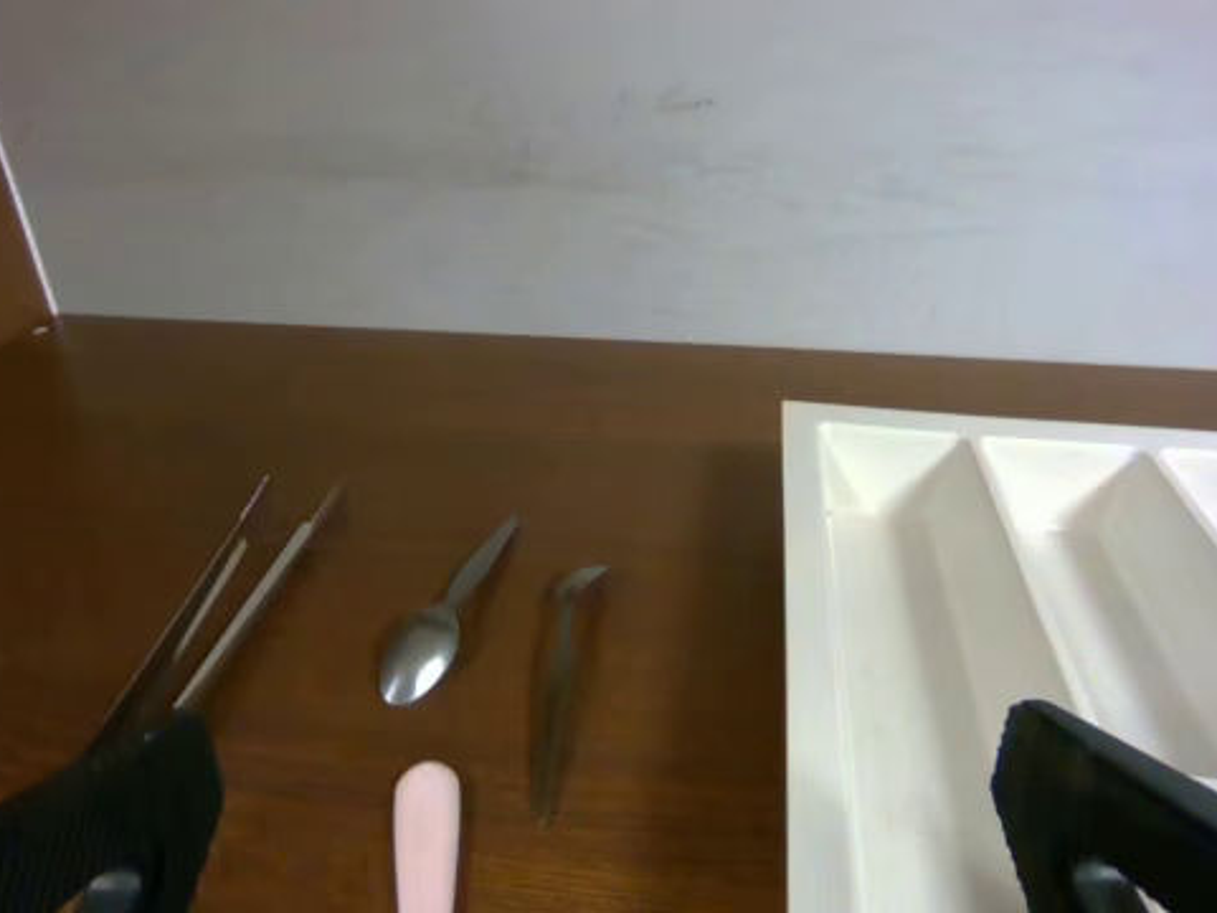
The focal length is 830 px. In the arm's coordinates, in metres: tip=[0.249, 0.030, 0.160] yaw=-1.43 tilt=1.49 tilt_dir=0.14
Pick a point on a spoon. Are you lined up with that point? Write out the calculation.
Spoon: at (422, 650)
Where the gripper would land, going straight down: below the picture
Offset right in the picture ≈ -0.077 m
Offset up in the picture ≈ 0.184 m
Picture right, in the arm's axes = (cos(yaw), sin(yaw)) = (cos(-1.43), sin(-1.43)) = (0.140, -0.990)
Picture up, in the arm's axes = (-sin(yaw), cos(yaw)) = (0.990, 0.140)
Move = offset right × picture right + offset up × picture up = -0.077 × (0.140, -0.990) + 0.184 × (0.990, 0.140) = (0.171, 0.102) m
Goal = tip + move = (0.249, 0.030) + (0.171, 0.102) = (0.420, 0.132) m
Length of the move = √(0.171² + 0.102²) = 0.199 m
Lined up (within 0.02 m)? 0.199 ≥ 0.02, so no
